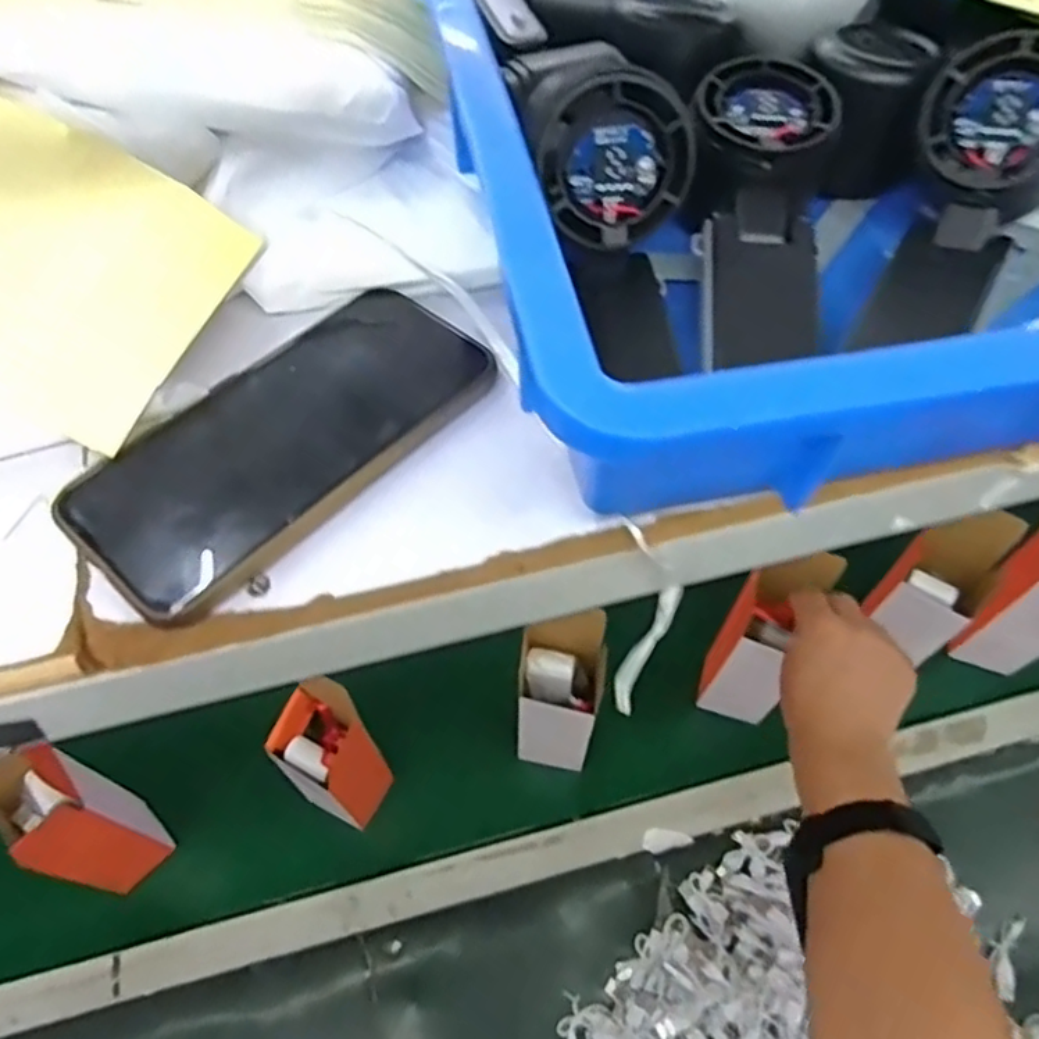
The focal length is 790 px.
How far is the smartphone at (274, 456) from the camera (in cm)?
29.7
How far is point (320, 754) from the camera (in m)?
0.642
